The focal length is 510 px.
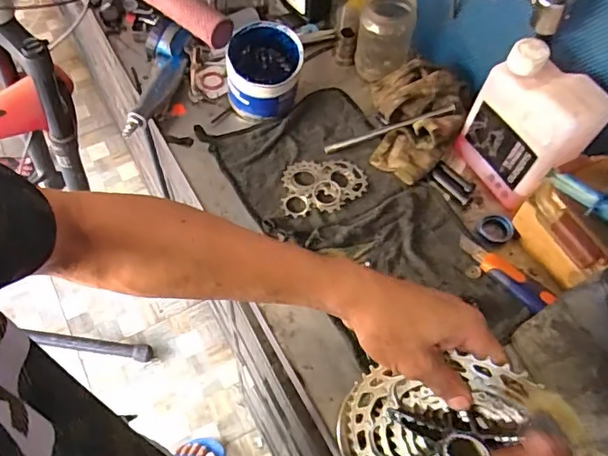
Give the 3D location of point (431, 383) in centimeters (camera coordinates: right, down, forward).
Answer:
(9.2, 11.4, 38.1)

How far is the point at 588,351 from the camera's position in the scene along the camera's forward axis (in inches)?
19.29

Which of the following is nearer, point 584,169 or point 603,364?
point 603,364

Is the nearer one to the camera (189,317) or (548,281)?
(548,281)

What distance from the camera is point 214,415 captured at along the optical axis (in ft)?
4.34

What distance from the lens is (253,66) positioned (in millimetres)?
739

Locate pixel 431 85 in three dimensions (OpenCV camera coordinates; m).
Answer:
(0.167, -0.188, 0.708)

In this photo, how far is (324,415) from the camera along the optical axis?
1.801ft

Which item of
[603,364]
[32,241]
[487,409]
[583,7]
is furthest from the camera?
[583,7]

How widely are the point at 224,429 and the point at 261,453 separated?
11.4 cm

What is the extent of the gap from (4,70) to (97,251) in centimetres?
65.5

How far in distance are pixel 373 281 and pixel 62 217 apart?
0.23 metres

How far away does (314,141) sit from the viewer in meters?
0.73

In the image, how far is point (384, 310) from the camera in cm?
36.8

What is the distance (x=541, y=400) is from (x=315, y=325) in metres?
0.27

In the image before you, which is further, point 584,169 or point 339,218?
point 339,218

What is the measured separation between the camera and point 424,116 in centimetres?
72.2

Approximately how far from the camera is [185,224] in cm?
38.1

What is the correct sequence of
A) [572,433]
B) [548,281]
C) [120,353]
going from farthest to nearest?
[120,353]
[548,281]
[572,433]

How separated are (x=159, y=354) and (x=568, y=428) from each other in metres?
1.20

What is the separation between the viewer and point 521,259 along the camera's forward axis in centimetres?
66.0

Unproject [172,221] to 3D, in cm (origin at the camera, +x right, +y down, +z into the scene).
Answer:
(-9.9, -0.5, 37.8)

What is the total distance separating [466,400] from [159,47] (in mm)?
610
